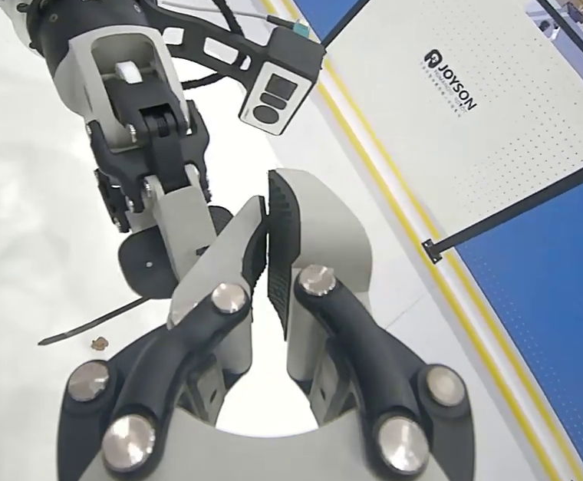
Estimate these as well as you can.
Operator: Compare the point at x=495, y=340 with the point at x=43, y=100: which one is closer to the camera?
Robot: Going with the point at x=43, y=100.
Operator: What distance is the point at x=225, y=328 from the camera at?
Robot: 0.3 ft, roughly.
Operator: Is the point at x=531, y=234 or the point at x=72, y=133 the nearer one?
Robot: The point at x=72, y=133 is closer to the camera.
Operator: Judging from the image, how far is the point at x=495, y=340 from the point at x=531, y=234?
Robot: They're about 2.0 ft apart.
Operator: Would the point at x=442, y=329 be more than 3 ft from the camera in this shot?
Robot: yes
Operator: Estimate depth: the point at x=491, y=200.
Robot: Maybe 5.8 ft.
